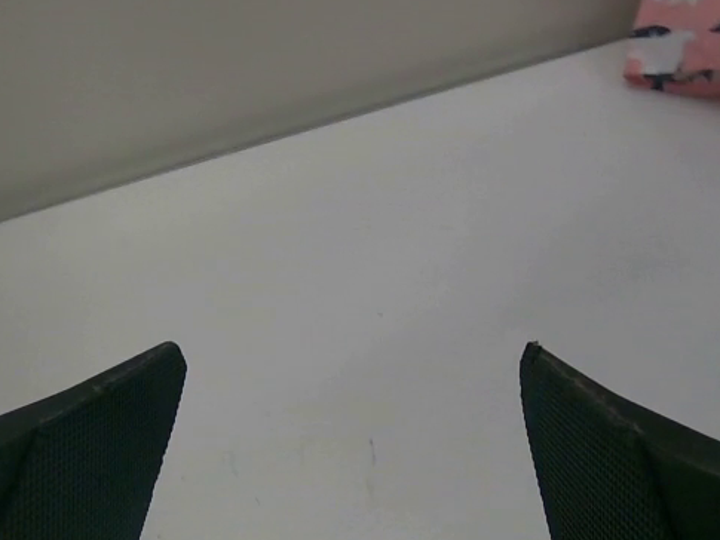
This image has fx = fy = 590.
Prompt: Estimate depth: the surface at x=435, y=447.
Response: 42.8 cm.

Prompt: How far do you reckon the surface at x=435, y=447 is from the surface at x=554, y=58?
Response: My estimate is 58.3 cm.

Prompt: Estimate the camera's range to the surface at x=554, y=58.
Response: Estimated at 78.2 cm.

Prompt: Out of the surface at x=63, y=379 and the surface at x=610, y=429, which is closer in?
Response: That's the surface at x=610, y=429.

Prompt: Compute the norm of the vector from the surface at x=610, y=429 to the surface at x=63, y=379.
Response: Best guess: 49.8 cm.

Prompt: Need depth of the surface at x=569, y=512 from the camera.
Response: Depth: 10.7 cm.

Prompt: Work out how far the surface at x=569, y=512 is from the surface at x=567, y=490.
Response: The distance is about 0.4 cm.

Prompt: Give the depth of the surface at x=567, y=490 relative to the camera.
Response: Close to 10.8 cm.

